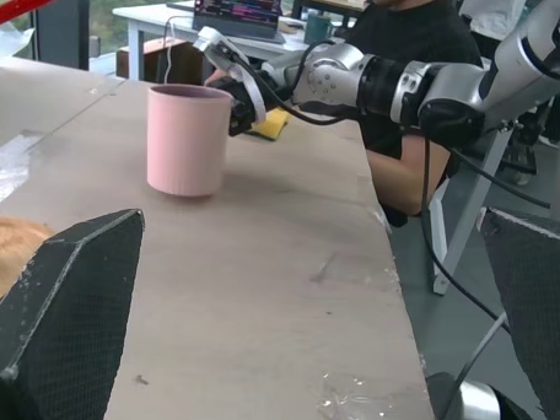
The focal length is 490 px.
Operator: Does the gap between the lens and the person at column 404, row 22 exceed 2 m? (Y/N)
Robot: N
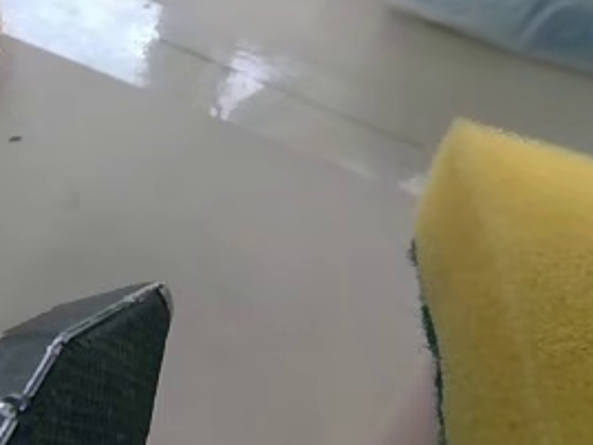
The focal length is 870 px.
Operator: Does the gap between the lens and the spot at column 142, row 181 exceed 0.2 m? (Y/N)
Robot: Y
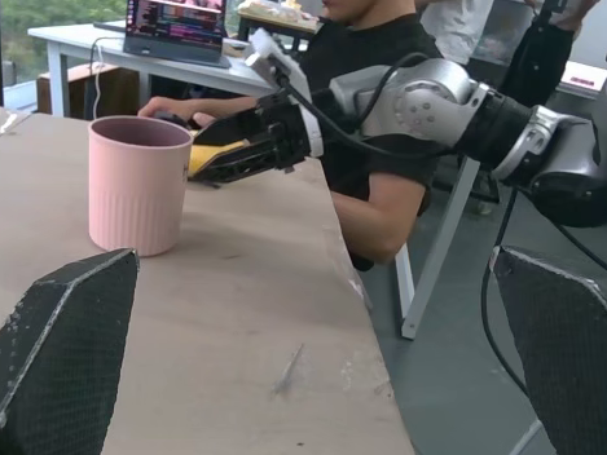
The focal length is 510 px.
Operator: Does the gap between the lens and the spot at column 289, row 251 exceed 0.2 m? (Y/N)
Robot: Y
